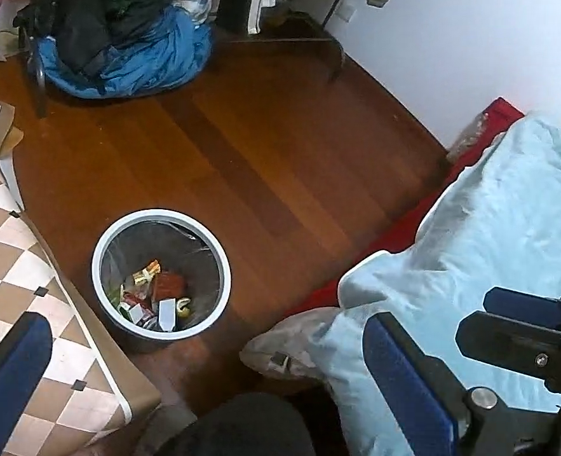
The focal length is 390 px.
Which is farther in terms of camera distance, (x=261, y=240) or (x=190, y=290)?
(x=261, y=240)

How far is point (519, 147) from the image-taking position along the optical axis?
3.183 feet

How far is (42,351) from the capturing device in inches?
3.45

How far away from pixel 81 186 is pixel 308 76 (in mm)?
1223

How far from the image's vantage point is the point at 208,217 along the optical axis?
1108mm

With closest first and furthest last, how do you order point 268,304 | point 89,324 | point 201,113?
point 89,324, point 268,304, point 201,113

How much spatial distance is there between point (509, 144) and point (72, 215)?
125.4 cm

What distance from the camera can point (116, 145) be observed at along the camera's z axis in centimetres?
109.6

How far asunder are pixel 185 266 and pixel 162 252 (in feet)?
0.194

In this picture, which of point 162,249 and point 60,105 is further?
point 60,105

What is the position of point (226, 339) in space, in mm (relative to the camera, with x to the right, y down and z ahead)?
(-128, 281, 940)

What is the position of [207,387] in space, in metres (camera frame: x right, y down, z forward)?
(-0.159, 0.379, 0.854)

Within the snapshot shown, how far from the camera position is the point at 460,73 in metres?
1.615

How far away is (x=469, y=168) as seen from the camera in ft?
2.992

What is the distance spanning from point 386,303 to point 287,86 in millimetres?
1392

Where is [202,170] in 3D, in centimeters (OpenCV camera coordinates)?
(-24.3, -18.1, 119.2)

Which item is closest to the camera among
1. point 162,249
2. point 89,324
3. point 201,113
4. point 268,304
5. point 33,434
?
point 33,434

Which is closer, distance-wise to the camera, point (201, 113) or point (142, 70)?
point (142, 70)

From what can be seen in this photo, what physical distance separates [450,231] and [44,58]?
116.6cm

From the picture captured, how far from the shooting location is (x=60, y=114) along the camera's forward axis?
3.482ft

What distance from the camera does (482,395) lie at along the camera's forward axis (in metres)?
0.077

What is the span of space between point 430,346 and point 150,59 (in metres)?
1.119

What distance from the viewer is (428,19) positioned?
1581 millimetres
